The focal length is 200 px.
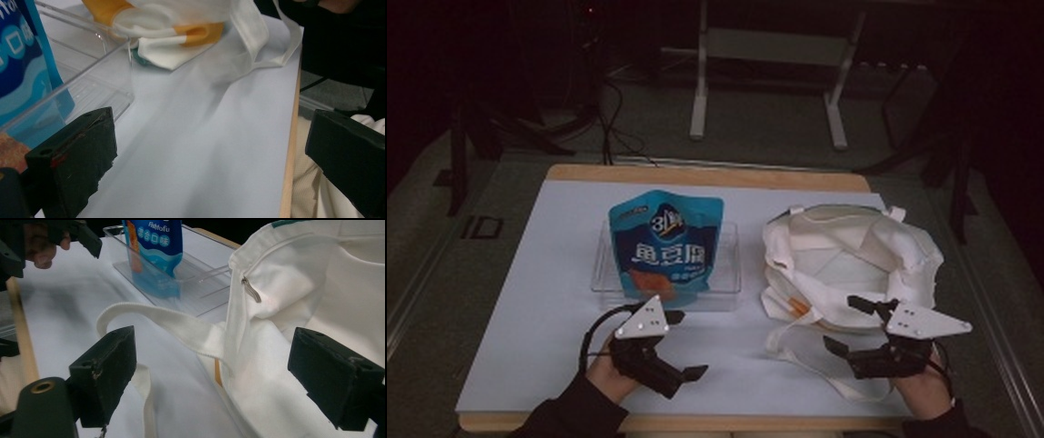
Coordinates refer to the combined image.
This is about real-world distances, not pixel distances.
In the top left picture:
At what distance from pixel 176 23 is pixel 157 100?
0.105m

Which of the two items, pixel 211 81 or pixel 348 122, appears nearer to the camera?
pixel 348 122

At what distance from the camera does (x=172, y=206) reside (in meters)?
0.161

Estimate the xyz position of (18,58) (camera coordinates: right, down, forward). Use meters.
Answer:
(-0.099, -0.029, 0.111)

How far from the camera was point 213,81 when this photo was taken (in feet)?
0.897

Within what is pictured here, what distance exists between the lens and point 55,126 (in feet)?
0.472

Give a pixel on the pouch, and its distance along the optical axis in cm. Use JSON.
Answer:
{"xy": [22, 64], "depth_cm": 11.3}

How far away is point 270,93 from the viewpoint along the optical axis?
27.3 cm

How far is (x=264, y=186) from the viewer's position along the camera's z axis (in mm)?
184

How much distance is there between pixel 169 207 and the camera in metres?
0.161

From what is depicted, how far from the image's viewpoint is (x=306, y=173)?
26.5cm

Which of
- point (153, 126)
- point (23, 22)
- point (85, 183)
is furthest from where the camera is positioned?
point (153, 126)

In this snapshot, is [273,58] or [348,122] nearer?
[348,122]

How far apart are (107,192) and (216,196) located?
0.301 feet

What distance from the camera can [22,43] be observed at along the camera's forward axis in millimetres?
113

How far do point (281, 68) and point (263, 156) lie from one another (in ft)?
0.573

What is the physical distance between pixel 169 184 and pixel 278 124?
0.148m

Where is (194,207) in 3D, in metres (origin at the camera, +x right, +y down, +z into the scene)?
(0.002, 0.082, 0.163)
